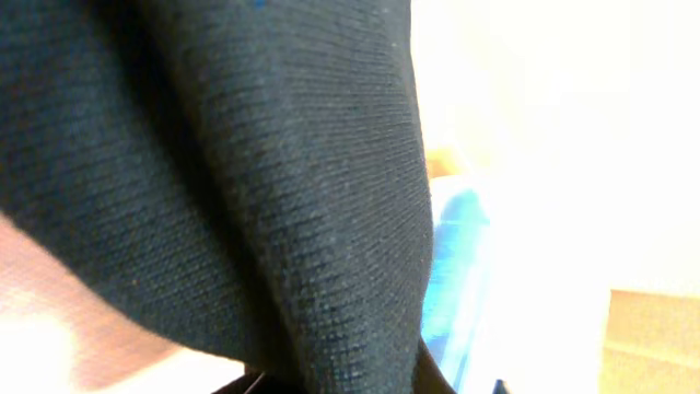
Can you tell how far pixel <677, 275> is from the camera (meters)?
~0.919 meters
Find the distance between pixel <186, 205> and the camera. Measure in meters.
~0.062 meters
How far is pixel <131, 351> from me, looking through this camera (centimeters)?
~23.3 centimeters
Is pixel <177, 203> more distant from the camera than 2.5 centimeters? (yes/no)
yes
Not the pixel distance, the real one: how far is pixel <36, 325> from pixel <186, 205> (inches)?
~8.5 inches
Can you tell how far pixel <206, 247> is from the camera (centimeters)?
~6.5 centimeters
